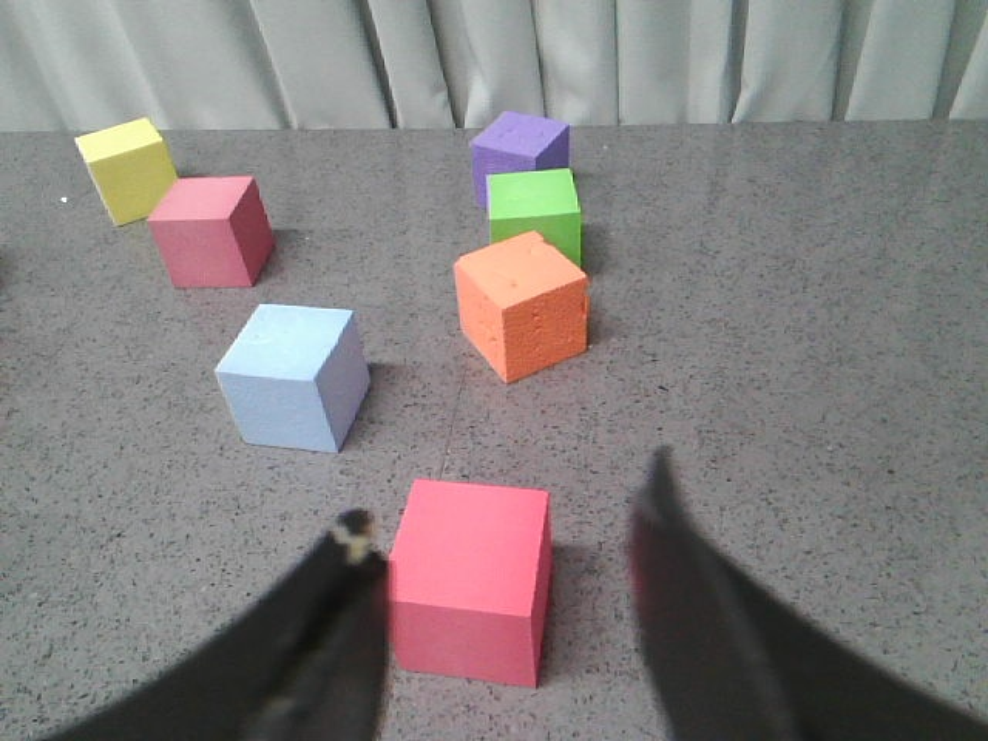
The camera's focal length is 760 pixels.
Question: Is my end effector aligned on the notched block located at (522, 300) inside 3 centimeters?
Answer: no

Question: If the hand keeps moving straight where it points, how far until the fingertips are level with the pink cube located at (471, 554), in cm?
Answer: Approx. 16.6 centimeters.

Question: lateral offset of the pink cube located at (471, 554) from the gripper fingers, in cm?
Answer: Maybe 1.1 centimeters to the left.

Question: How far forward is the notched block located at (522, 300), measured from the fingertips along where the gripper points, in cm?
Answer: 32.2 centimeters ahead.

